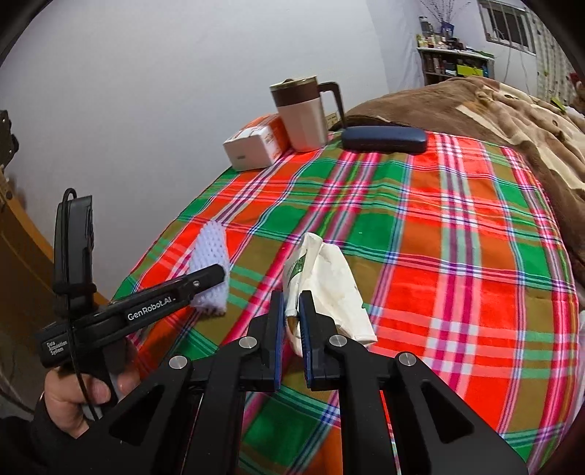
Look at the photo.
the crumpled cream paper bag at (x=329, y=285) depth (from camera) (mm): 135
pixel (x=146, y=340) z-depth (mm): 206
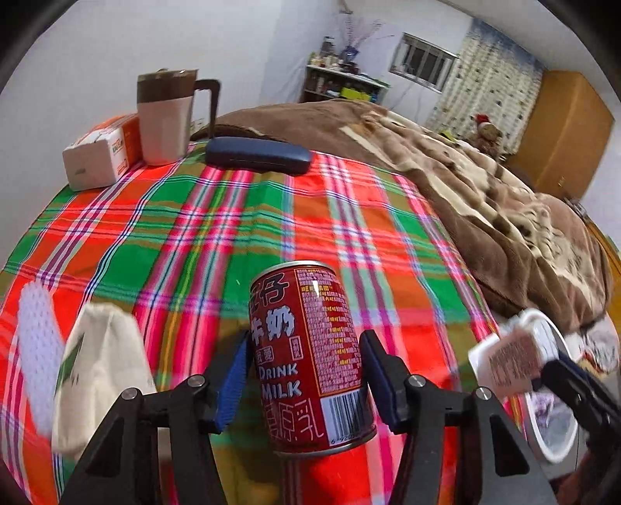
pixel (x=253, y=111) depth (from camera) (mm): 451
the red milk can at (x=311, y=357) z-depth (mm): 90
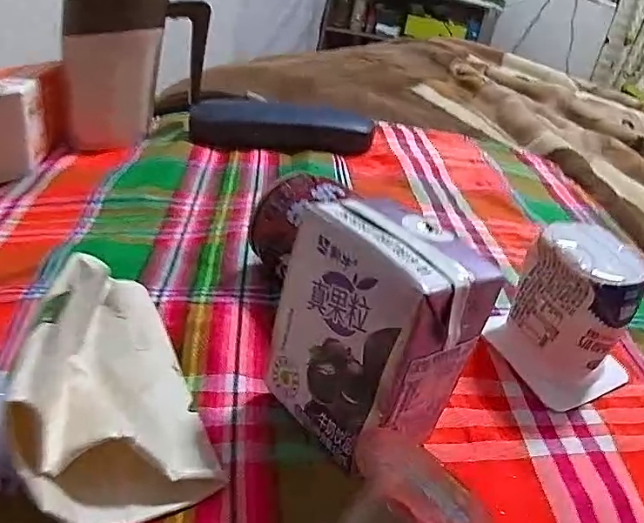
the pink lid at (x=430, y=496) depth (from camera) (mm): 123
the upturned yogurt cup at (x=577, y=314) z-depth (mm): 193
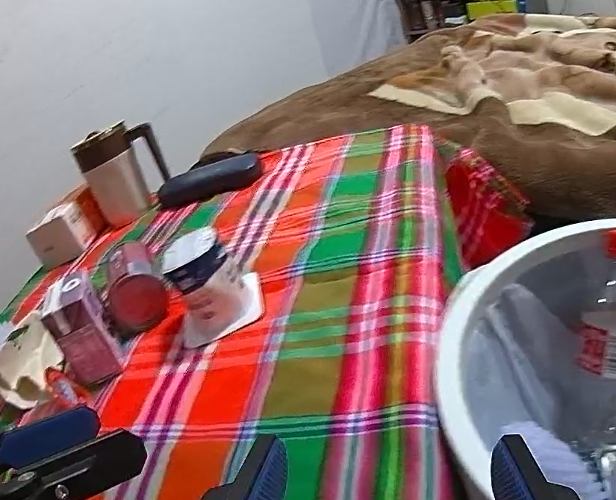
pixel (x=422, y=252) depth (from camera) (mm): 312
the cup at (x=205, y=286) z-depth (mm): 303
